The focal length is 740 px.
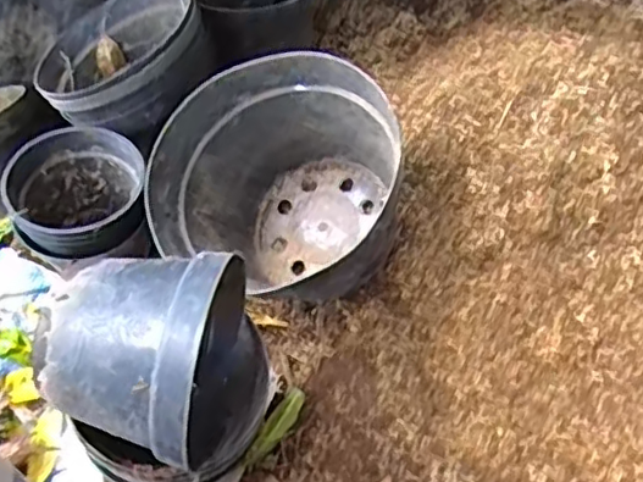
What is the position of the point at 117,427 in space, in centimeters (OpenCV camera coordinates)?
(-12.6, 11.6, 45.5)

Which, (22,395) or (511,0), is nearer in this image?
(22,395)

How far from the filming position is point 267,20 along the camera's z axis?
32.95 inches

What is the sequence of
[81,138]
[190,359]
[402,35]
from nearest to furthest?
[190,359], [81,138], [402,35]

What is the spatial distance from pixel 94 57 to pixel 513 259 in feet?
1.63

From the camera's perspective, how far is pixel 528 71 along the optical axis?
2.316ft

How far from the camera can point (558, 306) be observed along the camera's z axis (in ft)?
2.23

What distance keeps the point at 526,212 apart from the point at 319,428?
273mm

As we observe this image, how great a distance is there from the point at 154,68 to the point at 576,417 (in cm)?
50.7

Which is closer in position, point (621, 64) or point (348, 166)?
point (621, 64)

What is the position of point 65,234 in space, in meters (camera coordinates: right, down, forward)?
(-0.226, -0.005, 0.649)

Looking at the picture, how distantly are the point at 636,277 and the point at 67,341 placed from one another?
19.14 inches

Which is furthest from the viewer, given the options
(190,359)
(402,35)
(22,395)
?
(402,35)

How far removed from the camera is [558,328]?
0.68 m

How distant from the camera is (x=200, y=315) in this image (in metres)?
0.43

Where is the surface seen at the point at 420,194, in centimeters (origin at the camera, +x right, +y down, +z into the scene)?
(9.6, -4.5, 72.4)

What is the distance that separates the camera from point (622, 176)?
2.090ft

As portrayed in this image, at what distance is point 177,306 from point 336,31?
0.65 meters

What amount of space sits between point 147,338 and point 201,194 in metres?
0.30

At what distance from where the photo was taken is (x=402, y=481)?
664 mm

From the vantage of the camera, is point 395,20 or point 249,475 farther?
point 395,20

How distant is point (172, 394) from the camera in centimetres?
42.4

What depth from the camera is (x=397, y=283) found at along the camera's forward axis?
72.0cm
